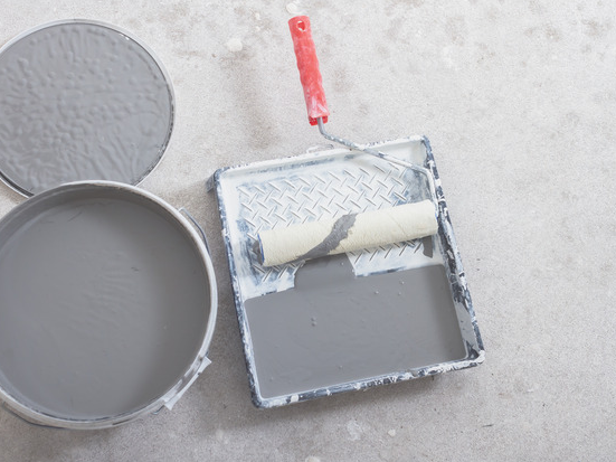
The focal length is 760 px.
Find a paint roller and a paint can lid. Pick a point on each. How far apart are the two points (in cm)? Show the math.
Paint roller: at (346, 224), depth: about 86.2 cm
Paint can lid: at (72, 106), depth: about 93.6 cm
Offset across the image: about 36.1 cm
Depth offset = 93.6 - 86.2 = 7.4 cm
Straight-line distance = sqrt(offset across the image^2 + depth offset^2) = sqrt(36.1^2 + 7.4^2) = 36.9 cm
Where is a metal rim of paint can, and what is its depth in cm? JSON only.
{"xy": [0, 246], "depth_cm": 75.9}
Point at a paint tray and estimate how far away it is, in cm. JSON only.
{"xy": [344, 289], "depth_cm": 89.2}
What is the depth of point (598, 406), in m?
0.949
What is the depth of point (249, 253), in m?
0.884
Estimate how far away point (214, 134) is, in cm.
96.3
